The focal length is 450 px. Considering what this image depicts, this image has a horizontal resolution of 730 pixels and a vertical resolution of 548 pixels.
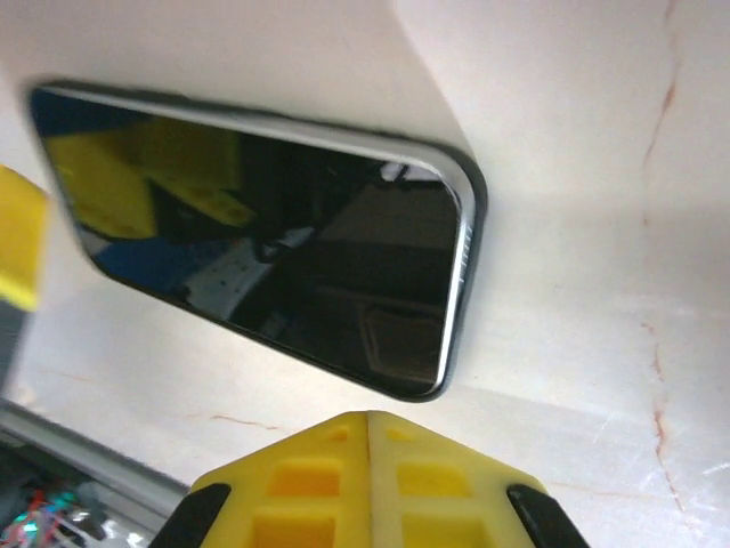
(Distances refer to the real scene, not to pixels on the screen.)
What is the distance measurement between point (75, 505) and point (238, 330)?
0.301 meters

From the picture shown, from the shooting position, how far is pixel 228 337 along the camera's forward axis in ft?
0.563

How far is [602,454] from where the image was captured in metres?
0.118

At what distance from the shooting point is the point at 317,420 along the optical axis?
16.9cm

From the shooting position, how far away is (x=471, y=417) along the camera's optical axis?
133mm

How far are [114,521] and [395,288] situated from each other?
356mm

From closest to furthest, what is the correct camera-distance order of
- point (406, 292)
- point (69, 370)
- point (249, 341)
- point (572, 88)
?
point (572, 88) → point (406, 292) → point (249, 341) → point (69, 370)

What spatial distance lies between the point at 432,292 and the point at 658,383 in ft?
0.183

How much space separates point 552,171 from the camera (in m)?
0.094

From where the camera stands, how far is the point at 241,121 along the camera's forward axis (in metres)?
0.118

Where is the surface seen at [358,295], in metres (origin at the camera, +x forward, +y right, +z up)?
(0.125, -0.001, -0.006)

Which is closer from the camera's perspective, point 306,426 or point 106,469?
point 306,426

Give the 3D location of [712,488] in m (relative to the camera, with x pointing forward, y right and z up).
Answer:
(0.107, 0.085, -0.052)

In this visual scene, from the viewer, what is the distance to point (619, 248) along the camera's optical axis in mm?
94

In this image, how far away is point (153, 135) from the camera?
0.132 m

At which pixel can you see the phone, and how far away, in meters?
(284, 264), 0.133 meters

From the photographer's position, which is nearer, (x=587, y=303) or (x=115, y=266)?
(x=587, y=303)

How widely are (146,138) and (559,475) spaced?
15.7 centimetres
